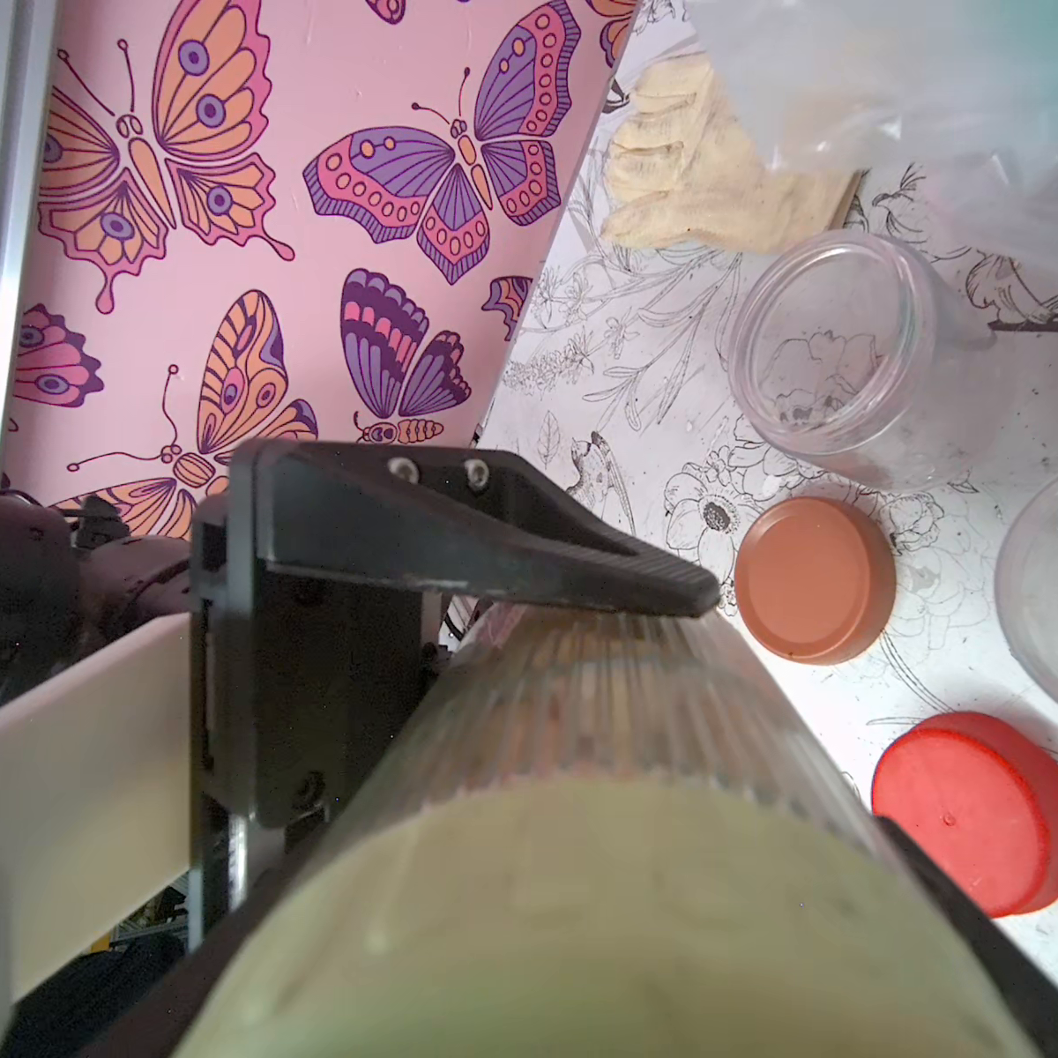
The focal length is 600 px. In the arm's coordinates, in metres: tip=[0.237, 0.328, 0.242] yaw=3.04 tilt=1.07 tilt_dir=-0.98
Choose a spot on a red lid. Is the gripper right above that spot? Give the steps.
Red lid: at (971, 787)
Spot straight below the gripper: (1018, 771)
Gap right in the image ≈ -0.016 m
Gap up in the image ≈ -0.007 m
Image right, in the arm's axes = (cos(yaw), sin(yaw)) = (cos(3.04), sin(3.04)) = (-0.995, 0.101)
Image up, in the arm's axes = (-sin(yaw), cos(yaw)) = (-0.101, -0.995)
Move = gap right × image right + gap up × image up = -0.016 × (-0.995, 0.101) + (-0.007) × (-0.101, -0.995) = (0.017, 0.005) m
Goal = tip + move = (0.237, 0.328) + (0.017, 0.005) = (0.254, 0.333) m
Length of the move = √(0.017² + 0.005²) = 0.018 m
Lined up (within 0.02 m)? 0.018 < 0.02, so yes
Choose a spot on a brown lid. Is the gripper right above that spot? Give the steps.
Brown lid: at (812, 570)
Spot straight below the gripper: (1018, 771)
Gap right in the image ≈ -0.080 m
Gap up in the image ≈ 0.084 m
Image right, in the arm's axes = (cos(yaw), sin(yaw)) = (cos(3.04), sin(3.04)) = (-0.995, 0.101)
Image up, in the arm's axes = (-sin(yaw), cos(yaw)) = (-0.101, -0.995)
Move = gap right × image right + gap up × image up = -0.080 × (-0.995, 0.101) + 0.084 × (-0.101, -0.995) = (0.071, -0.092) m
Goal = tip + move = (0.237, 0.328) + (0.071, -0.092) = (0.308, 0.236) m
Length of the move = √(0.071² + (-0.092)²) = 0.116 m
Lined up (within 0.02 m)? 0.116 ≥ 0.02, so no
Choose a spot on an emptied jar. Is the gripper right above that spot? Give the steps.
Emptied jar: at (871, 383)
Spot straight below the gripper: (1018, 771)
Gap right in the image ≈ -0.002 m
Gap up in the image ≈ 0.122 m
Image right, in the arm's axes = (cos(yaw), sin(yaw)) = (cos(3.04), sin(3.04)) = (-0.995, 0.101)
Image up, in the arm's axes = (-sin(yaw), cos(yaw)) = (-0.101, -0.995)
Move = gap right × image right + gap up × image up = -0.002 × (-0.995, 0.101) + 0.122 × (-0.101, -0.995) = (-0.010, -0.122) m
Goal = tip + move = (0.237, 0.328) + (-0.010, -0.122) = (0.227, 0.206) m
Length of the move = √((-0.010)² + (-0.122)²) = 0.122 m
Lined up (within 0.02 m)? 0.122 ≥ 0.02, so no
